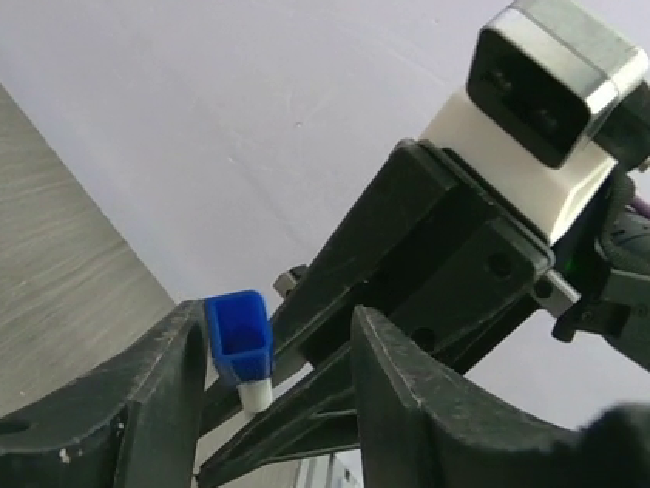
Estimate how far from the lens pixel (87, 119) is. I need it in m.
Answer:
About 0.657 m.
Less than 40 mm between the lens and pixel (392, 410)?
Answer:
no
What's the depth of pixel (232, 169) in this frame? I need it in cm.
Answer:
66.1 cm.
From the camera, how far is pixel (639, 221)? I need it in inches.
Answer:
It's 11.9 in away.
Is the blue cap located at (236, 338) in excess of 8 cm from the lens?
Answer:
yes
